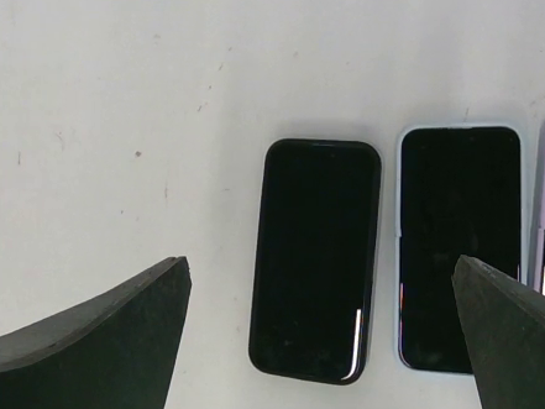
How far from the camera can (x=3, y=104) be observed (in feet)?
1.332

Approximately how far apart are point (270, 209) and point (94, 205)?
0.457 ft

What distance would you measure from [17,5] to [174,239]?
23.5 centimetres

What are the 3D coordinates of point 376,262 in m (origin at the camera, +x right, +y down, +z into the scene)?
(0.066, 0.037, 0.300)

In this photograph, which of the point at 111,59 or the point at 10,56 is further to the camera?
the point at 10,56

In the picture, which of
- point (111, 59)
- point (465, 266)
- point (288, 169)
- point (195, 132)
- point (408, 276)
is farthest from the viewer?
point (111, 59)

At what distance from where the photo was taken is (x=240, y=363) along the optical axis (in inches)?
12.83

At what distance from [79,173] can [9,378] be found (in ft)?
1.083

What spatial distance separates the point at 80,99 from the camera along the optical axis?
382 millimetres

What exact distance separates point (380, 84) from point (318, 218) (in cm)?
9.5

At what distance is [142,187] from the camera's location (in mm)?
359

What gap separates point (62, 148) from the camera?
385mm

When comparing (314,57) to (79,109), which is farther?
(79,109)

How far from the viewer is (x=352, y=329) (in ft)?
0.967

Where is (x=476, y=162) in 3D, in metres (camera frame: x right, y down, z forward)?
(0.121, -0.025, 0.276)

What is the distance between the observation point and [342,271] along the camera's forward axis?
11.80 inches

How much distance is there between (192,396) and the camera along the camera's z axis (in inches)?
13.21

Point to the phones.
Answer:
(460, 246)
